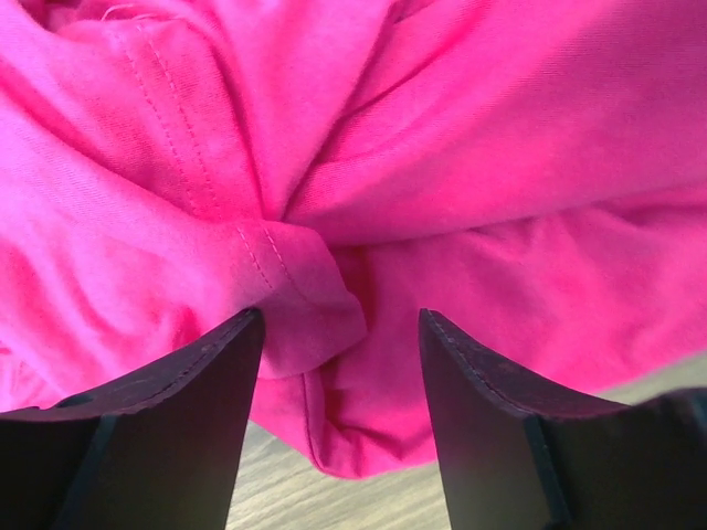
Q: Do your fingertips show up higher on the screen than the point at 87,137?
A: Nope.
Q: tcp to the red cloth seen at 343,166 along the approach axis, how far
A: Estimated 2.8cm.
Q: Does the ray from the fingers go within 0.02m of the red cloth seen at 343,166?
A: nope
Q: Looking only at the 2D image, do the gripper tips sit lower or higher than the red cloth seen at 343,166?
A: The gripper tips are lower in the 2D image.
